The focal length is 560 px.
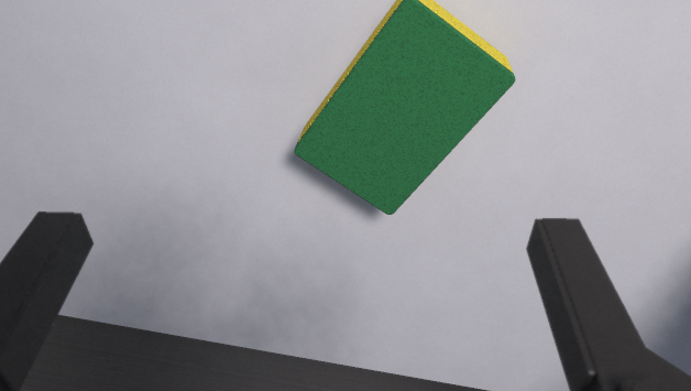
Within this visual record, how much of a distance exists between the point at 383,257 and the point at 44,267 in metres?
0.32

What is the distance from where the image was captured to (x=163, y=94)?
1.199 ft

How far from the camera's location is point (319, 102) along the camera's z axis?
35.5 centimetres

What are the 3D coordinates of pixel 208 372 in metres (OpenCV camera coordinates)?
(-0.187, 0.242, 0.773)

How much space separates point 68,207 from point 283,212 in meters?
0.17

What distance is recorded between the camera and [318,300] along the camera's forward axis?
17.47 inches

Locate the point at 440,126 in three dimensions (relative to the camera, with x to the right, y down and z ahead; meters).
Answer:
(0.054, -0.039, 0.316)

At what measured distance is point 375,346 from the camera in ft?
1.52

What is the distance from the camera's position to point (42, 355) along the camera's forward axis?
76.6 centimetres

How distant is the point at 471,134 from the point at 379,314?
16.9 cm

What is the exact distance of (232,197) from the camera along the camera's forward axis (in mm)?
402

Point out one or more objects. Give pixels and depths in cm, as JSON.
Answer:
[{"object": "sponge", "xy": [404, 101], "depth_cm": 31.1}]

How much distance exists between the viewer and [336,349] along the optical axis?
0.47 meters

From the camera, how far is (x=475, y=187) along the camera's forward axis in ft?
1.23
